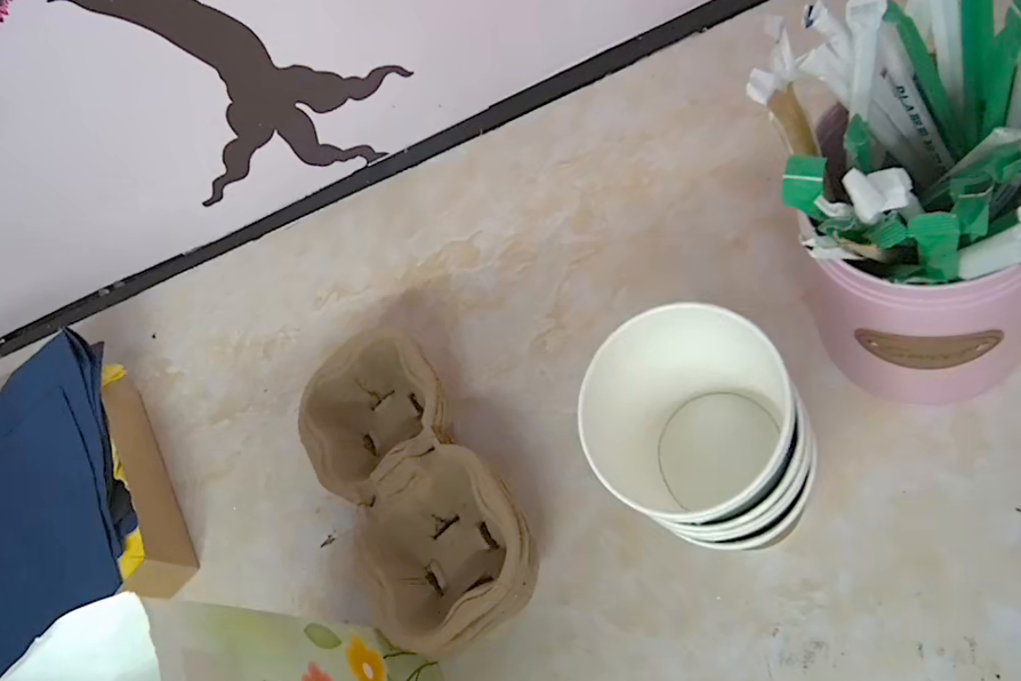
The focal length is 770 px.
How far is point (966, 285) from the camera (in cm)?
29.9
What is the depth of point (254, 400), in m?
0.68
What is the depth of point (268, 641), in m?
0.36
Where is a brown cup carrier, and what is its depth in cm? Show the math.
Position in the image: (423, 486)
Opposite edges: (354, 336), (477, 636)
Size in the image = √((477 - 354)² + (636 - 336)²) = 324 px
True size ≈ 21.7 cm
Distance from the camera = focal length × true size / size in the image = 770 × 21.7 / 324 = 51.6 cm
